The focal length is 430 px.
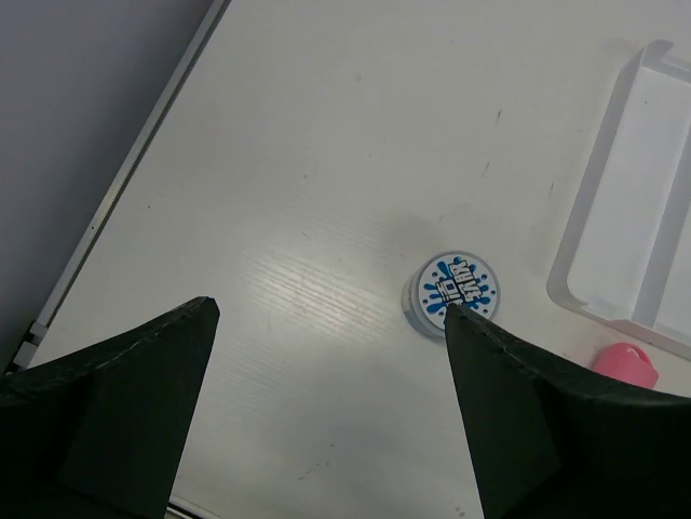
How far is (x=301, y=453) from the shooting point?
0.354 metres

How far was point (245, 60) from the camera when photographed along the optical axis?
0.420 meters

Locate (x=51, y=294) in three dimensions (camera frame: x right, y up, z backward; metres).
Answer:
(-0.274, -0.029, -0.390)

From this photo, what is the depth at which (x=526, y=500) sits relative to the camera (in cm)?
8.3

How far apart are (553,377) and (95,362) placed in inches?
3.62

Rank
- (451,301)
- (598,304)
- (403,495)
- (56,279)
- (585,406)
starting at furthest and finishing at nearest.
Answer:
1. (56,279)
2. (598,304)
3. (403,495)
4. (451,301)
5. (585,406)

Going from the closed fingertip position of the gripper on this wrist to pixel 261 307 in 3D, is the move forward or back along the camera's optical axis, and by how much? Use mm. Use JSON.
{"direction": "forward", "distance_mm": 226}

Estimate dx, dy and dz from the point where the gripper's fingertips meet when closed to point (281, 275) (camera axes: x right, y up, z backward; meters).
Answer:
(-0.052, 0.006, -0.232)

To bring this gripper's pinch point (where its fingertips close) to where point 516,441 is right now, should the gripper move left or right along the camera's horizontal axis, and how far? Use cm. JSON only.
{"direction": "right", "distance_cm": 4.1}

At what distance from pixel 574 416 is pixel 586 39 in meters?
0.489

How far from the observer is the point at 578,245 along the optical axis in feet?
1.238

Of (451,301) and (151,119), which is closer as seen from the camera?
(451,301)

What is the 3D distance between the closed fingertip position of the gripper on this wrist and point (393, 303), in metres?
0.234

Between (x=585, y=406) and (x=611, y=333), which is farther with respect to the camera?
(x=611, y=333)

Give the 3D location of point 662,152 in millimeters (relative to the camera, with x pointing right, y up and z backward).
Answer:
(304, 106, -402)

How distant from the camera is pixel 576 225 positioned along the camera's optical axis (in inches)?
15.17

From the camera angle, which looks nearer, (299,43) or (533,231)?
(533,231)

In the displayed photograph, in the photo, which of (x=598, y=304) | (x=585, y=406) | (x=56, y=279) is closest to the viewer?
(x=585, y=406)

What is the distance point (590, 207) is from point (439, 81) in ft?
0.609

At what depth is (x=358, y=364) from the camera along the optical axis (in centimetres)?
36.7

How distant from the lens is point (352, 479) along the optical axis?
0.351 meters

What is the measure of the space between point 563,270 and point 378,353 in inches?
7.04

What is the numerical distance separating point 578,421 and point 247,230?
35.2 cm

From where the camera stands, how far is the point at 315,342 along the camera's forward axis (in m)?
0.371

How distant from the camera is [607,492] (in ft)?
0.201

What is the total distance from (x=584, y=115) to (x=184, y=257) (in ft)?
1.336

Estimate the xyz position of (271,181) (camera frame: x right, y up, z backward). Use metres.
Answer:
(-0.069, 0.077, -0.397)
